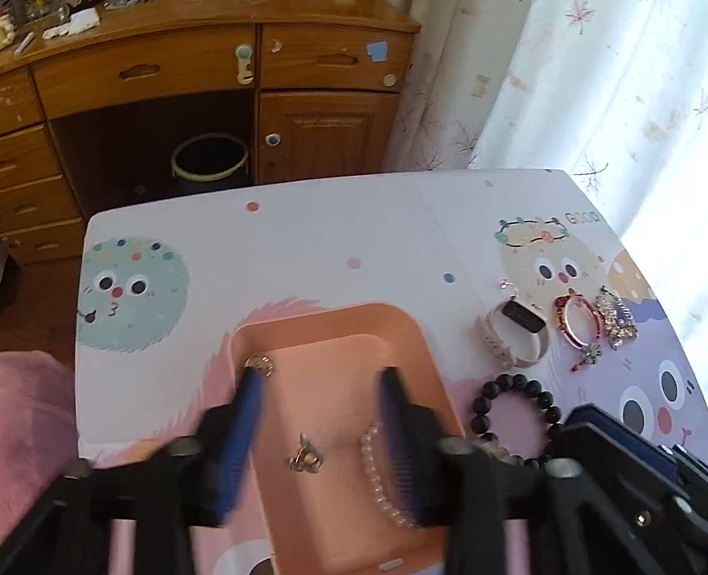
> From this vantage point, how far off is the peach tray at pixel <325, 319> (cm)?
Estimated at 25.3 centimeters.
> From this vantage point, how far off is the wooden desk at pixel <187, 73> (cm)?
Estimated at 60.1 centimeters.
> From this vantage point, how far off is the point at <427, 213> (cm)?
Estimated at 38.6 centimeters.
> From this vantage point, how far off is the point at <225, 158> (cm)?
Estimated at 105.0 centimeters.
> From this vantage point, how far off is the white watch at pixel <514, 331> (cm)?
Estimated at 32.1 centimeters.
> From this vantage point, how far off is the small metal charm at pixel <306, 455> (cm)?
Estimated at 23.0 centimeters.
